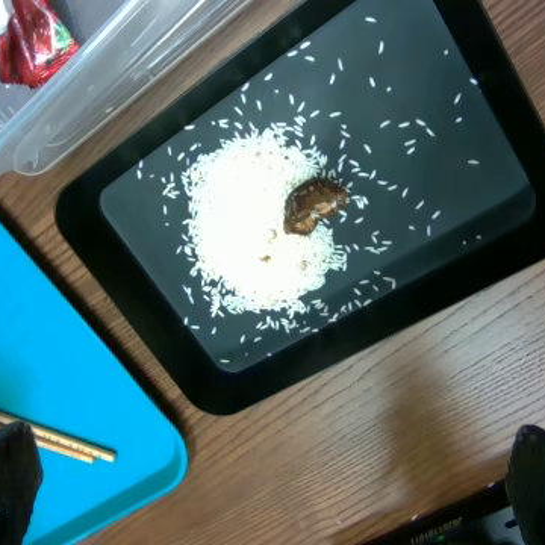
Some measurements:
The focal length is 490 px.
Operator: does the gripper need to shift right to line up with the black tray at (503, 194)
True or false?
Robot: True.
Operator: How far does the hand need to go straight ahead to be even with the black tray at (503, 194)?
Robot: Approx. 223 millimeters.
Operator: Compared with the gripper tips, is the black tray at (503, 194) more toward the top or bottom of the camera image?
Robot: Top.
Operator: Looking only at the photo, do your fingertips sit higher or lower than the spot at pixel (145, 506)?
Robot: Higher.
